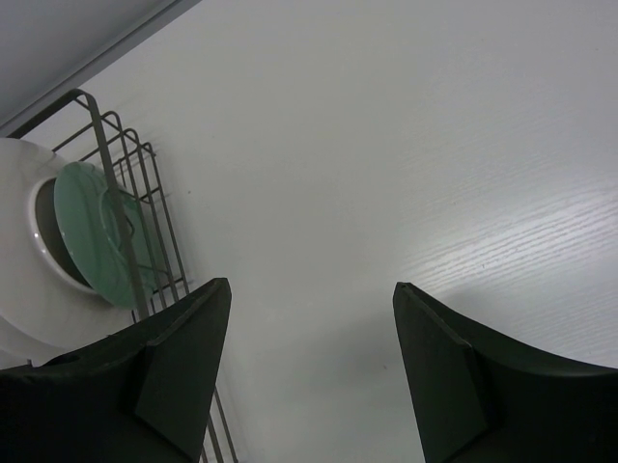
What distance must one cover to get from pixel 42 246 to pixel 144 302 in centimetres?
8.9

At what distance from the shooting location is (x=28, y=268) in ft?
0.950

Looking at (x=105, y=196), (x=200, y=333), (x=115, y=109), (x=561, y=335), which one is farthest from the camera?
(x=115, y=109)

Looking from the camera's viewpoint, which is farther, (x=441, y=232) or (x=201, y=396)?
(x=441, y=232)

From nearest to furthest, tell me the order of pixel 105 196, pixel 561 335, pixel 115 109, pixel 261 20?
pixel 561 335 → pixel 105 196 → pixel 261 20 → pixel 115 109

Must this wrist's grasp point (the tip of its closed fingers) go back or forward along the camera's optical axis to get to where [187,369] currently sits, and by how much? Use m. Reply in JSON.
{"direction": "back", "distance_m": 0.048}

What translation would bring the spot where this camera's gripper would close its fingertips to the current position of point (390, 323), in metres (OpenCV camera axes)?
(0.069, 0.056, 0.188)

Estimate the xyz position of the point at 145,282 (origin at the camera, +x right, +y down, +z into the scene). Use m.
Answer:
(-0.167, 0.045, 0.371)

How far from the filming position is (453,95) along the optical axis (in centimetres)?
34.2

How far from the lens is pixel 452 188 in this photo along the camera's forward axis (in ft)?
1.091

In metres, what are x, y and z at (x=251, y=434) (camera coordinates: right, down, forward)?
(-0.064, 0.195, 0.371)

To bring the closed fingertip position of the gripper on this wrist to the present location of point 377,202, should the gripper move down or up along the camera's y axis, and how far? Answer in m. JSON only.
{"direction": "up", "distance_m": 0.054}

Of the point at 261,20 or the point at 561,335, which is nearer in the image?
the point at 561,335

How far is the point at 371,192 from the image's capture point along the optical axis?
359 millimetres

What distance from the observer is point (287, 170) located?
395mm

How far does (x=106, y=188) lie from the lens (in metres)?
0.359

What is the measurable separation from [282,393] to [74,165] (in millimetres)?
287

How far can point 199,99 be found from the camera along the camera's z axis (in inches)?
17.70

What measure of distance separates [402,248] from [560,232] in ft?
0.410

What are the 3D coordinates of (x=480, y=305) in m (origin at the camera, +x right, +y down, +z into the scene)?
(0.136, 0.057, 0.312)

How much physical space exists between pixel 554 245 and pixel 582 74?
0.467 feet

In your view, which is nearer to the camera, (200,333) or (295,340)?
(200,333)

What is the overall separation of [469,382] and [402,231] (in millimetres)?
273

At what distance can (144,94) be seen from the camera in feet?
1.589

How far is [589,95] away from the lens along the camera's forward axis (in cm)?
30.2

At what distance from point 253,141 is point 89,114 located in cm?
27.3

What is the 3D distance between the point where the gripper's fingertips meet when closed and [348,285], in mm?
211
